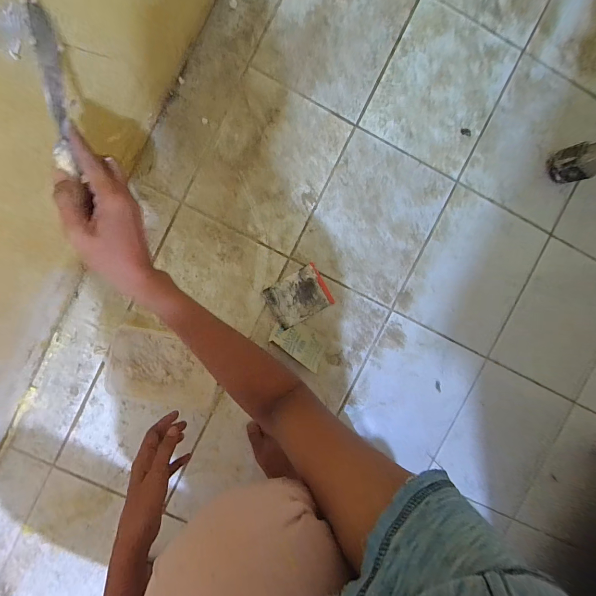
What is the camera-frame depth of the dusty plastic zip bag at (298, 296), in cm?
53.0
